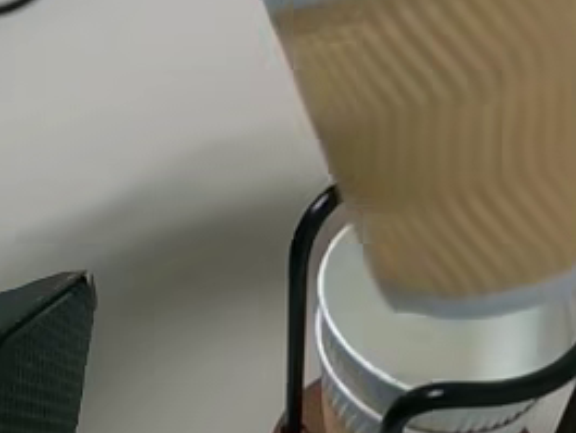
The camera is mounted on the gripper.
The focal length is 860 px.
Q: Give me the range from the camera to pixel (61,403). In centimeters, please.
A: It's about 9.1 cm away.
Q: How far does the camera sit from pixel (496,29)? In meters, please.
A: It's about 0.157 m away.
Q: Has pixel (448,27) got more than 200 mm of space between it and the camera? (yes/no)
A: no
